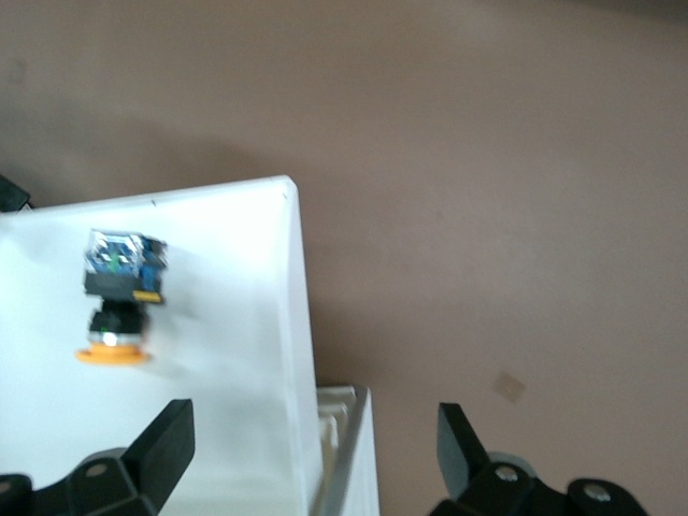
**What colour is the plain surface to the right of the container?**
Brownish beige

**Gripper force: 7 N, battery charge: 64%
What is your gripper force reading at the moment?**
7 N

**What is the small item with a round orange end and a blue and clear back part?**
A push-button switch

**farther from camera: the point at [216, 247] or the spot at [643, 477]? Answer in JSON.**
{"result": "spot at [643, 477]"}

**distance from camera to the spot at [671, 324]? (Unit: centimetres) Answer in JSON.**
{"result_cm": 42.7}

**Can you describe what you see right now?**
I see a push-button switch with an orange cap and a clear-and-blue contact block lying in a white container, with a plain brownish surface beside it and my two black gripper fingers at the bottom of the view.

